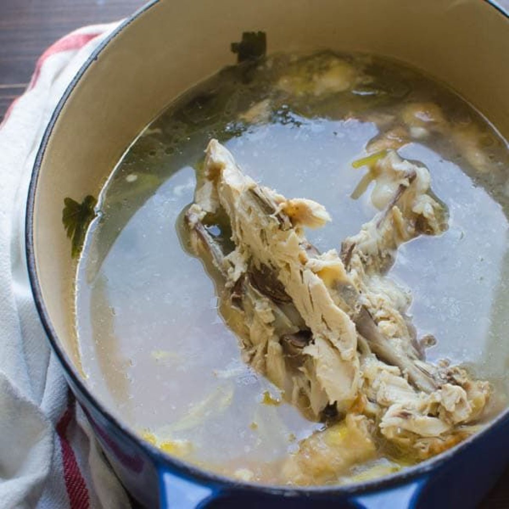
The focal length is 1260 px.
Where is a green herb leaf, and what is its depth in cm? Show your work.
Location: (78, 221)
Endpoints: (72, 257), (85, 196)
Size in the image = sqrt((85 - 72)^2 + (257 - 196)^2) = 62 px
True size ≈ 3.0 cm
Depth = focal length * true size / size in the image = 1260 * 3.0 / 62 = 61.0 cm
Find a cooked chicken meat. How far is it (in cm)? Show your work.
Location: (334, 315)
Endpoints: (217, 142), (421, 455)
Size in the image = sqrt((421 - 217)^2 + (455 - 142)^2) = 374 px
True size ≈ 16.1 cm
Depth = focal length * true size / size in the image = 1260 * 16.1 / 374 = 54.2 cm
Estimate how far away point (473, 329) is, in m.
0.564
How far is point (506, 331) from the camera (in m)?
0.566
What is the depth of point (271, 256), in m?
0.551
